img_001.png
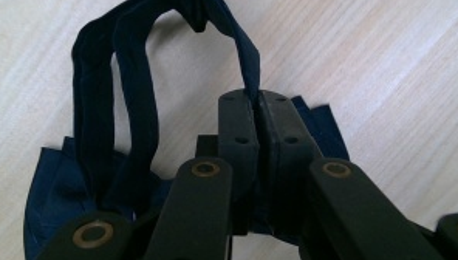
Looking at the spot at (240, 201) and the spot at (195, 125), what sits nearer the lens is the spot at (240, 201).
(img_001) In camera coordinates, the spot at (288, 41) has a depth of 129 mm.
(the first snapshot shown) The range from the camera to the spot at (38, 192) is 110 mm.
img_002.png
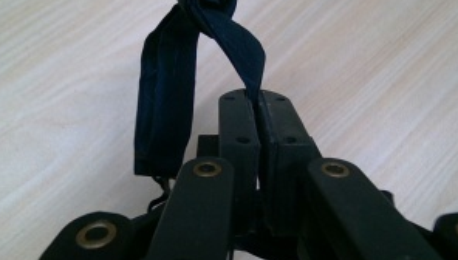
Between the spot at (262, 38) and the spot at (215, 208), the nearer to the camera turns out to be the spot at (215, 208).
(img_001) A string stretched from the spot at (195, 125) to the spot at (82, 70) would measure 45 mm.
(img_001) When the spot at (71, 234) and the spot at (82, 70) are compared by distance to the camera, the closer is the spot at (71, 234).
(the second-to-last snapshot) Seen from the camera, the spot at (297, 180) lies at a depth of 85 mm.
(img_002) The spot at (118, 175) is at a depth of 182 mm.
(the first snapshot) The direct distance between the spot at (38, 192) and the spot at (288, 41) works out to 103 mm.
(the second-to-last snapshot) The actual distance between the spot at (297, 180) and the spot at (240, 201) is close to 15 mm.
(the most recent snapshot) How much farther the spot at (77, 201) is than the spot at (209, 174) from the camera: 100 mm.
